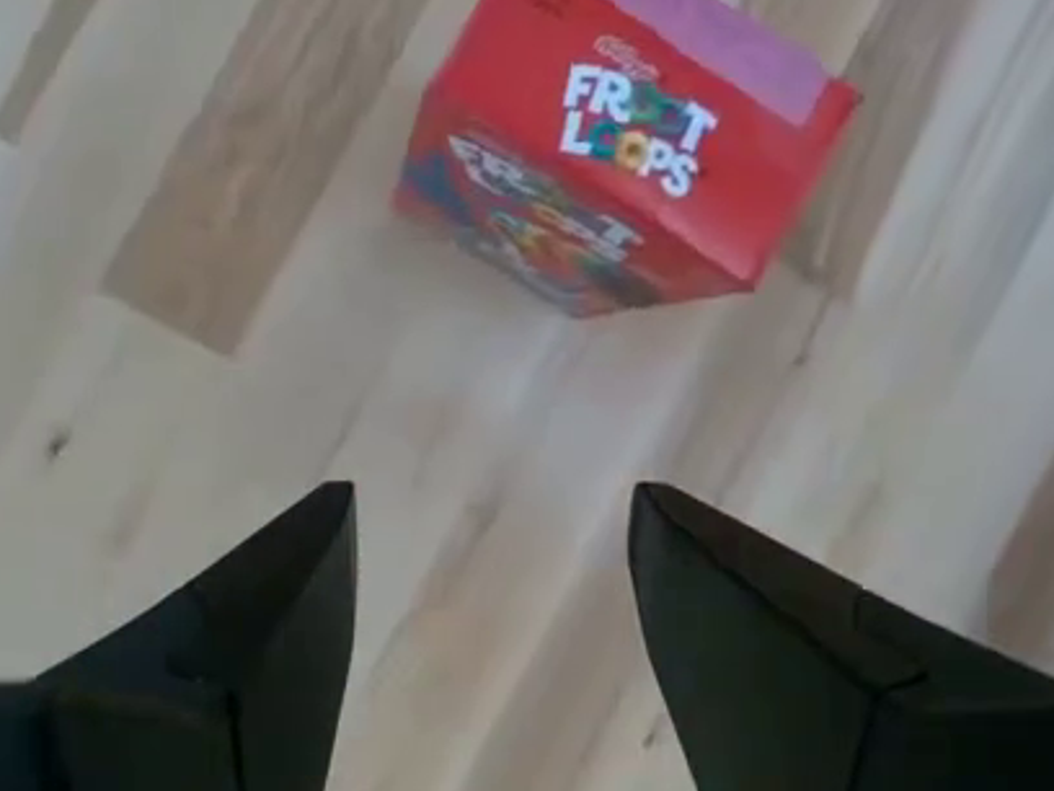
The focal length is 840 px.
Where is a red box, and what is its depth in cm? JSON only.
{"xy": [629, 127], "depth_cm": 15.3}
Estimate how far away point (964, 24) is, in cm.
28.4
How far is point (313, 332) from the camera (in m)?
0.267
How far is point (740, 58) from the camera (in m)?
0.155
